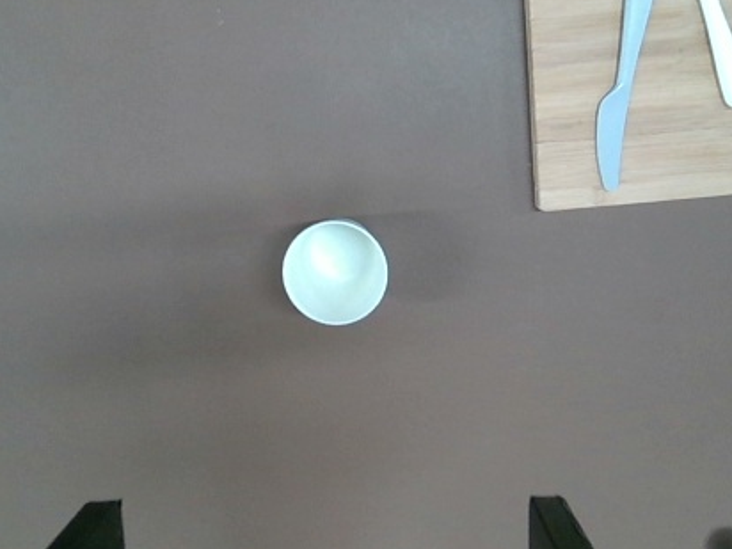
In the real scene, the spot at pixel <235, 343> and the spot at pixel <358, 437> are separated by 5.4 inches, point to point.
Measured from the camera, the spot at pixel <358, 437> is 24.1 inches away.
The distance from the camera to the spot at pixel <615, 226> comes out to 22.3 inches.
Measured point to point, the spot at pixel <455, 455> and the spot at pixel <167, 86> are 15.7 inches apart.
